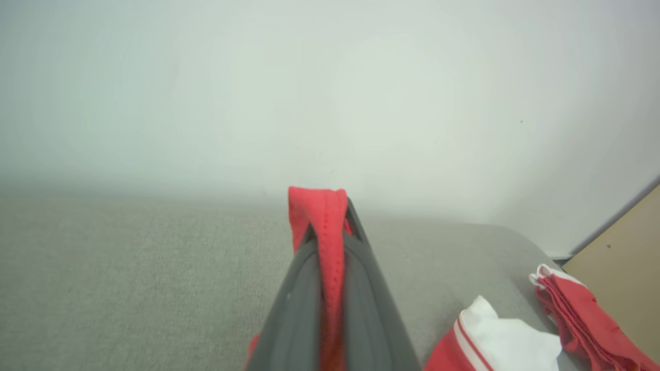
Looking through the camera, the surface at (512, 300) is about 35.8 centimeters away.
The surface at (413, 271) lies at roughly 34.1 centimeters from the camera.
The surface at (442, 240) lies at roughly 42.9 centimeters from the camera.
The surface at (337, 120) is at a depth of 43.4 centimeters.
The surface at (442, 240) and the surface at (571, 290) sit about 19.0 centimeters from each other.
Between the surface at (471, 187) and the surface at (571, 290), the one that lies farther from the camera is the surface at (471, 187).
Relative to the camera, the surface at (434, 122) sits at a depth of 48.6 centimeters.
